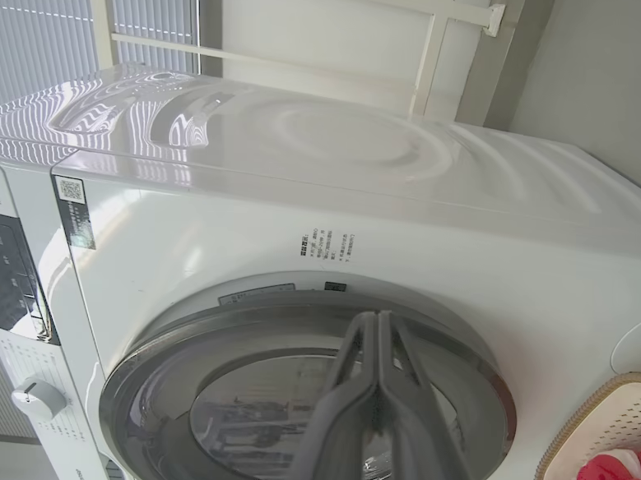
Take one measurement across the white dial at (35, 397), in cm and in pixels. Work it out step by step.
Actual size ≈ 5.6 cm
Opposite edges: (20, 385), (56, 413)
Size in pixels = √((56 - 20)² + (413 - 385)²) = 46 px
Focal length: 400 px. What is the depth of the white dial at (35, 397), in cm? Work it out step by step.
Depth = focal length × actual size / size in pixels = 400 × 5.6 / 46 = 48.7 cm
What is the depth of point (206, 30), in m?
1.120
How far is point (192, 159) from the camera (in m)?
0.405
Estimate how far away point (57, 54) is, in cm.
112.0
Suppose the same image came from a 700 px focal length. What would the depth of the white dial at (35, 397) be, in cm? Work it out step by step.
Depth = focal length × actual size / size in pixels = 700 × 5.6 / 46 = 85.2 cm
